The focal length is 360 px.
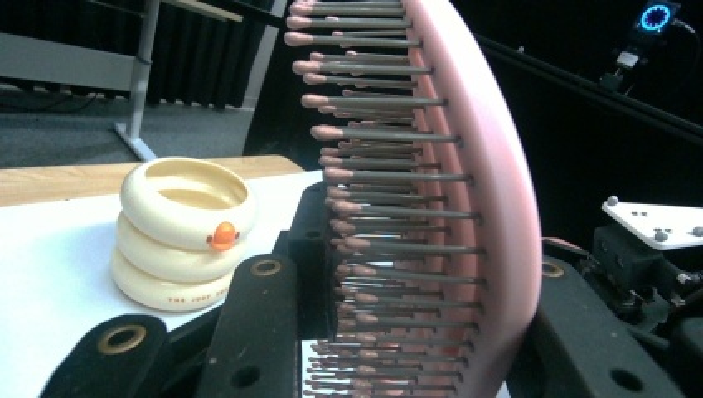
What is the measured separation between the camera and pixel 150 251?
259 mm

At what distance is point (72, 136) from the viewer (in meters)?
1.555

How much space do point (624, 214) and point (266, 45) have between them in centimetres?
259.5

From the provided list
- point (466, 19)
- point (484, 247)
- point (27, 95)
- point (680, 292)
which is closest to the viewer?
point (484, 247)

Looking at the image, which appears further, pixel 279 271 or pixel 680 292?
pixel 680 292

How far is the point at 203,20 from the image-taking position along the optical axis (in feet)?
6.843

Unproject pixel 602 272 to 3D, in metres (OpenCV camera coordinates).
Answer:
(0.192, 0.056, 0.274)

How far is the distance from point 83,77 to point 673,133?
201.6cm

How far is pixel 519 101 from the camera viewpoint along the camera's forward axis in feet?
3.515

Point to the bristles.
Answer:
(390, 199)

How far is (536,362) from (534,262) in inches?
0.71

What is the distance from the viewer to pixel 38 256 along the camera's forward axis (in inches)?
11.31

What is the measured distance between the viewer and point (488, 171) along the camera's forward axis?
0.057 m

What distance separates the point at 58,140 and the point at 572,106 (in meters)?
1.912

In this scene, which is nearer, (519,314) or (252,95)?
(519,314)

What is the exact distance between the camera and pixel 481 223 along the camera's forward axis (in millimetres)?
60

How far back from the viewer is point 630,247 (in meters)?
0.251

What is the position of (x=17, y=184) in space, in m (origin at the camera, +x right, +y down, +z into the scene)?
(-0.347, -0.016, 0.371)
